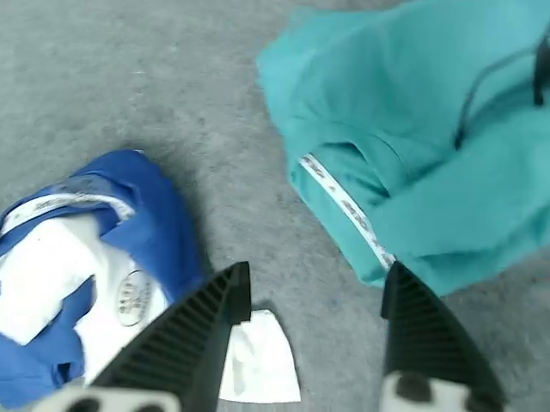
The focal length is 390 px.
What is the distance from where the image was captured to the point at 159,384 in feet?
0.263

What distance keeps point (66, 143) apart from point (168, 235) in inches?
5.75

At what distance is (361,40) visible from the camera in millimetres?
253

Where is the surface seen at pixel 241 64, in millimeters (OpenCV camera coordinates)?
(-24, -108, 294)

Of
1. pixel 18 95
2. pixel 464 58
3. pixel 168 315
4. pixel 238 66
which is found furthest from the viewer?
pixel 18 95

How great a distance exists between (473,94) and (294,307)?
0.625ft

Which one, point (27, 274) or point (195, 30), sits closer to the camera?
point (27, 274)

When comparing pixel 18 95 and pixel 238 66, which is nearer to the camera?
pixel 238 66

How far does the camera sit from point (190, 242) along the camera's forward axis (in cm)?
27.8

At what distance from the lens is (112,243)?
23.0 cm

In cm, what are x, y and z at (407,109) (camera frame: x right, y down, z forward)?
(9.0, -6.6, 26.2)

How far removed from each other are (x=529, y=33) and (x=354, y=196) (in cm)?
15.6

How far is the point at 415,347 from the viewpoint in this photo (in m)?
0.088

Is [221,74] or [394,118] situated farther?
[221,74]

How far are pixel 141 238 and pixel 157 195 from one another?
33mm

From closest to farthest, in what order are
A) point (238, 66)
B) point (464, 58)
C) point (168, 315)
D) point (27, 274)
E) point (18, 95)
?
point (168, 315) < point (27, 274) < point (464, 58) < point (238, 66) < point (18, 95)

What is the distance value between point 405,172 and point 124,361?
0.216 meters

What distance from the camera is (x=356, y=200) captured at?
0.841 feet

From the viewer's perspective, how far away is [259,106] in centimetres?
29.0

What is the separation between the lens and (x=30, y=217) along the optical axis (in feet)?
0.761

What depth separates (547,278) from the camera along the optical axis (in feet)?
0.828

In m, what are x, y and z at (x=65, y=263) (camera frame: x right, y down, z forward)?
(-0.130, 0.035, 0.243)

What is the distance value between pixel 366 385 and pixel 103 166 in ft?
0.762
